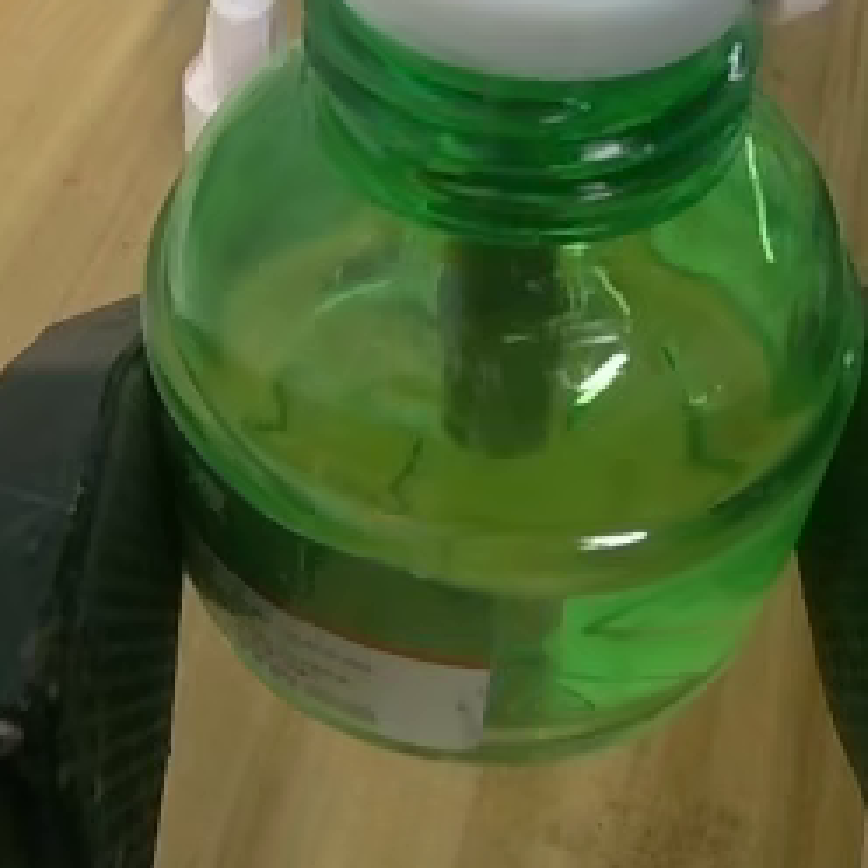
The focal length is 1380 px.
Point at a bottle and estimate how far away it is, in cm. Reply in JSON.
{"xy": [505, 302], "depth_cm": 7.0}
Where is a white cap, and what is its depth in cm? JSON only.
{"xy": [243, 5], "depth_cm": 26.9}
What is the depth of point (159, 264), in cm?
8.0
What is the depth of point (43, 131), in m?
0.302
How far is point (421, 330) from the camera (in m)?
0.070
